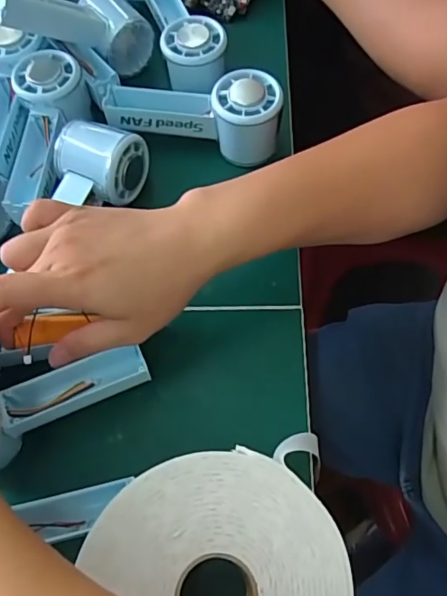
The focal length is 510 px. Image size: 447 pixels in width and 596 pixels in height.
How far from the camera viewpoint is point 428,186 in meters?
0.36

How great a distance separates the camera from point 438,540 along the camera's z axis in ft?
1.52

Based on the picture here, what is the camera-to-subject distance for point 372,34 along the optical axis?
0.46 metres

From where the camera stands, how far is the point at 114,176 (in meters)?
0.41

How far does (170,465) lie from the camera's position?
0.990ft

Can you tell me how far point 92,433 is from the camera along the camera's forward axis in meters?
0.36

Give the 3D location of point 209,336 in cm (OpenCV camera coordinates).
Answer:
(-1.1, 3.1, 39.5)

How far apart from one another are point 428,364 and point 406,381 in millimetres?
33

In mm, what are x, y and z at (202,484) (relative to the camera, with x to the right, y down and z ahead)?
(-13, 113, 302)

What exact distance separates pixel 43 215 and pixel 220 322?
0.15 metres

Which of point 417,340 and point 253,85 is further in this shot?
point 417,340

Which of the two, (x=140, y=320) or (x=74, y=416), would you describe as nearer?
(x=140, y=320)

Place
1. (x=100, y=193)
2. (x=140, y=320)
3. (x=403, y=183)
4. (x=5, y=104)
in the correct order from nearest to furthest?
(x=140, y=320) < (x=403, y=183) < (x=100, y=193) < (x=5, y=104)

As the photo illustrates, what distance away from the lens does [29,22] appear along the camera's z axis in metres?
0.42

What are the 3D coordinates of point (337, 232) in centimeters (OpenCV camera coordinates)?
(8.3, -4.6, 36.9)

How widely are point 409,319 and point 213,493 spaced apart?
38.3 cm

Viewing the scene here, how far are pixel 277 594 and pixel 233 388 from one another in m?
0.14

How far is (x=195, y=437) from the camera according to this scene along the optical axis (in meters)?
0.37

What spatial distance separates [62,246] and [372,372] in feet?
1.28

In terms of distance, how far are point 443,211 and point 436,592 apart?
1.231ft

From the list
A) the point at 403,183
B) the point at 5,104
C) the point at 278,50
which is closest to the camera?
the point at 403,183

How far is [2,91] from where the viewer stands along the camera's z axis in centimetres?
47.1

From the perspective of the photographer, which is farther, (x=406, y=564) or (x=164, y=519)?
(x=406, y=564)
